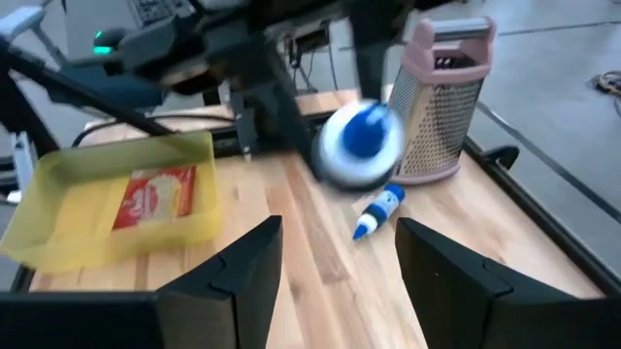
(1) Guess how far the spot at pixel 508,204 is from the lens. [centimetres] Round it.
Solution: 53
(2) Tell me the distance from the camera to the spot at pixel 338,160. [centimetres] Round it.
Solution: 11
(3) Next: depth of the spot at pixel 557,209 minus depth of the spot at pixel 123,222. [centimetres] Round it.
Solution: 119
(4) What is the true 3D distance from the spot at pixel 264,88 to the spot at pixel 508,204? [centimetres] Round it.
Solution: 52
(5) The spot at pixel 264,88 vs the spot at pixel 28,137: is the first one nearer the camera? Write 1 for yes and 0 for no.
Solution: 1
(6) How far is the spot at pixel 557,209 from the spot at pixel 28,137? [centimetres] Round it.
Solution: 209
